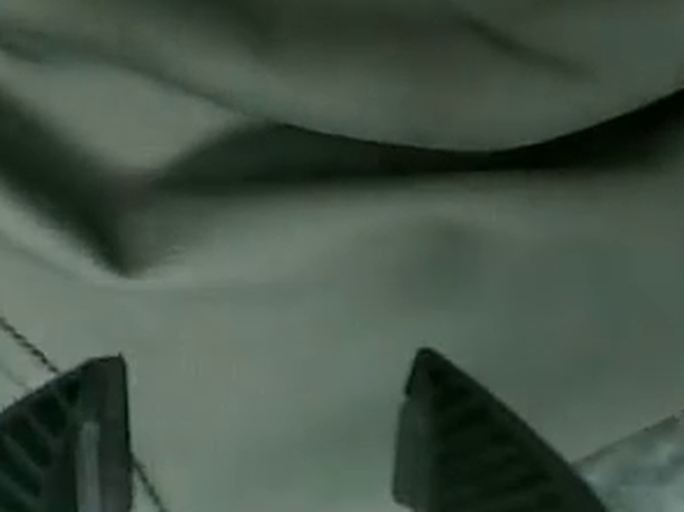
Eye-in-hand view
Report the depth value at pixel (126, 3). Approximately 0.165 meters.
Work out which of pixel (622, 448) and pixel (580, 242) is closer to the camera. Pixel (580, 242).
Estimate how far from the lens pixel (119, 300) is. Approximately 0.194 meters.
